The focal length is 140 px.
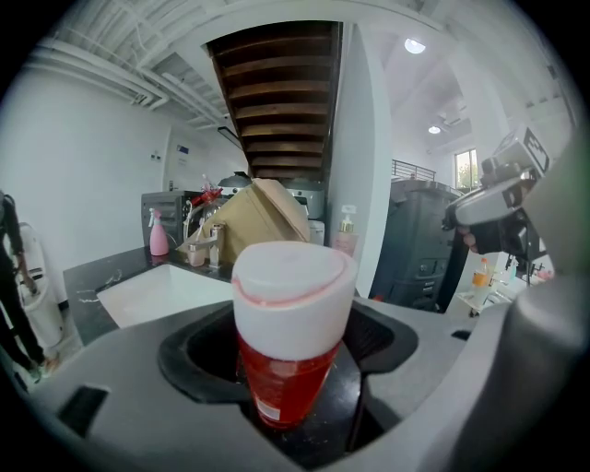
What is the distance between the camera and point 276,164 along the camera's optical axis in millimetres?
2194

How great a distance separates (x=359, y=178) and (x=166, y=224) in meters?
1.242

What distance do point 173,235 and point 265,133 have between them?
1.731 metres

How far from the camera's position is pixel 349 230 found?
1.179 feet

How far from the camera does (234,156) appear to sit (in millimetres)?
3353

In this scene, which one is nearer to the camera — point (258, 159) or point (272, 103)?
point (272, 103)

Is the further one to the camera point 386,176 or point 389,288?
point 389,288

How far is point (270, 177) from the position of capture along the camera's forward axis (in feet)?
8.138

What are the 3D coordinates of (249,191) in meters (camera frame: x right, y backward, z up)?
(-0.135, -0.412, 0.129)

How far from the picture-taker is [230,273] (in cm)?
45.9

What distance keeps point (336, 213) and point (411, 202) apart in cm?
86.1

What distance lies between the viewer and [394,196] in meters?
0.715

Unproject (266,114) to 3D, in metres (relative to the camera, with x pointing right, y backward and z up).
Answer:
(-0.322, -1.401, 1.463)

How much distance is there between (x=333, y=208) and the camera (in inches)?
68.22

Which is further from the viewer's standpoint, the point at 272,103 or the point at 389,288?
the point at 272,103

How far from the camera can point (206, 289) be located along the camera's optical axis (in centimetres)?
40.8

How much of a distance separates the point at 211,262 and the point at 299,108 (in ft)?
6.086
